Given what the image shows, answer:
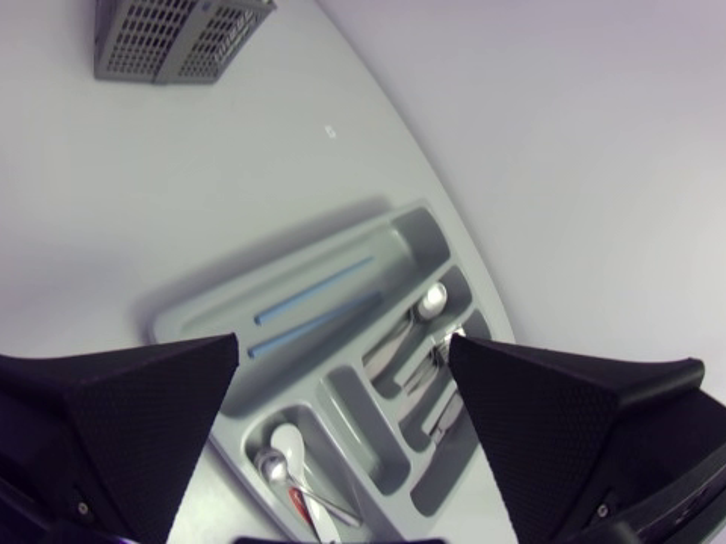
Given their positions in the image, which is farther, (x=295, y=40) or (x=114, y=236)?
(x=295, y=40)

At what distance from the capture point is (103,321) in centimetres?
17.5

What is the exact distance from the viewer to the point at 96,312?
6.82 inches

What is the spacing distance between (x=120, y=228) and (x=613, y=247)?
2.373 feet

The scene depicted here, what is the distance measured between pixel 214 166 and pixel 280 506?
0.932 feet

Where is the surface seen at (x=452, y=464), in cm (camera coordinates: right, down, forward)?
(9.9, 21.1, 32.4)

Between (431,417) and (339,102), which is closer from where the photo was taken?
(431,417)

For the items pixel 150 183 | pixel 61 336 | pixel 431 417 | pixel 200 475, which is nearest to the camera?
pixel 61 336

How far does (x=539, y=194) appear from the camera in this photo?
571 millimetres

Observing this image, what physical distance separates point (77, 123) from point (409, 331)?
15.75 inches

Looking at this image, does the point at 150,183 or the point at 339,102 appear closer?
the point at 150,183

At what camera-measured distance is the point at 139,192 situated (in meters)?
0.222

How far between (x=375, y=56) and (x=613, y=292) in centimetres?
68.7

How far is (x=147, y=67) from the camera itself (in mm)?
229

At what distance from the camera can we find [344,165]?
17.09 inches

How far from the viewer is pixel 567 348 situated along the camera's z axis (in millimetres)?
642

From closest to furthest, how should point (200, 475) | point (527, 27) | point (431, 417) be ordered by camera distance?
point (200, 475) → point (431, 417) → point (527, 27)

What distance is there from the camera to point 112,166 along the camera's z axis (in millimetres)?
208

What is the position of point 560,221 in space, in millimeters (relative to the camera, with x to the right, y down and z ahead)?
(373, -91, 567)

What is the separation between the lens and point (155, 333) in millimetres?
173

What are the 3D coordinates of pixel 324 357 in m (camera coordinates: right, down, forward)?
(-0.029, 0.065, 0.256)

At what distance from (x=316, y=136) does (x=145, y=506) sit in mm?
432

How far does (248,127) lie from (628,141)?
1.984 feet
